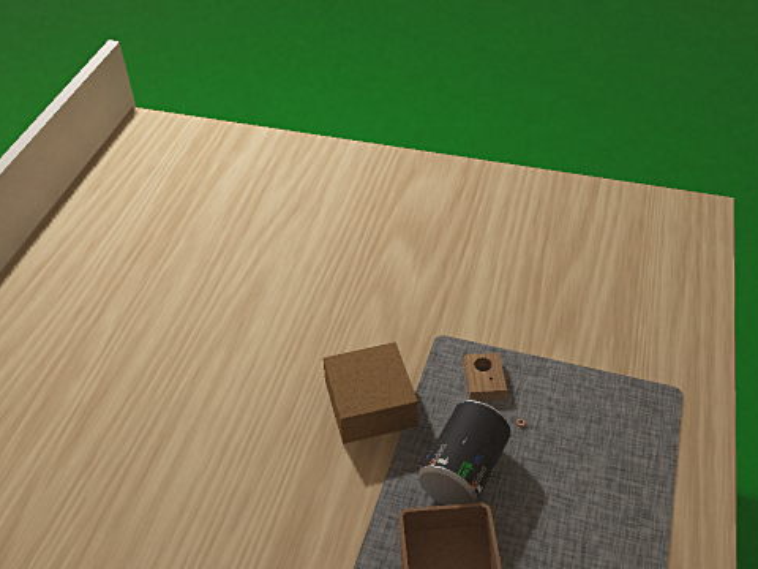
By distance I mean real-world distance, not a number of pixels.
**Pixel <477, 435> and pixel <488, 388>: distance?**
5in

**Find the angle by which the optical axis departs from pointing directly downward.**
44 degrees

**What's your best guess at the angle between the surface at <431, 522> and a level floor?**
88 degrees

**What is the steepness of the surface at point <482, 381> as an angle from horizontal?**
0 degrees

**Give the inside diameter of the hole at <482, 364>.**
1in

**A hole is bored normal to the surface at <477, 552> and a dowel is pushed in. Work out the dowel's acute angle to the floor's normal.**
0 degrees

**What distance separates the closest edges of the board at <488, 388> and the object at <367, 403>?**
3in

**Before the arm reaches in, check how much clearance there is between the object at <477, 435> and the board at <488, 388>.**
2in

